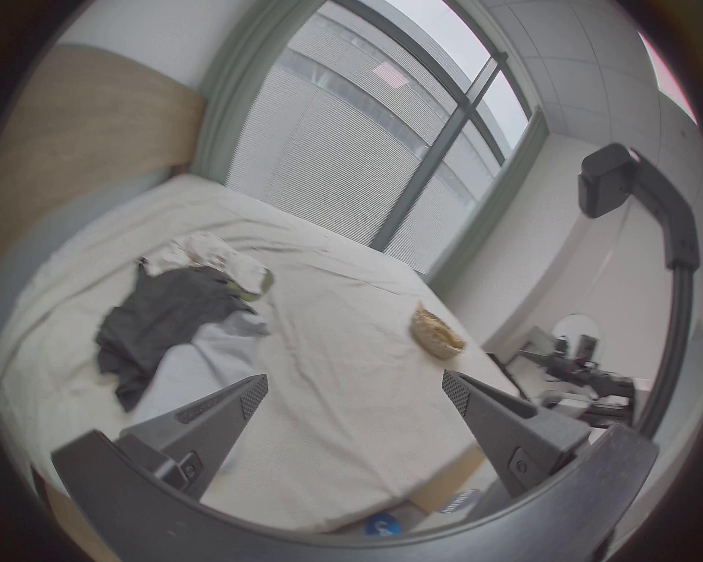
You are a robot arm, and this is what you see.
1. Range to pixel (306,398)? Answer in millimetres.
338 mm.
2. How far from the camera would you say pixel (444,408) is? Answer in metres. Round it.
0.48 m.
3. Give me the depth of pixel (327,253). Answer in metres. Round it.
0.99 m.
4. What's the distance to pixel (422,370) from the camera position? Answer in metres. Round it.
0.58 m.
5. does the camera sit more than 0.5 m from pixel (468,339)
Yes.
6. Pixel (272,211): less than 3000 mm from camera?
Yes.
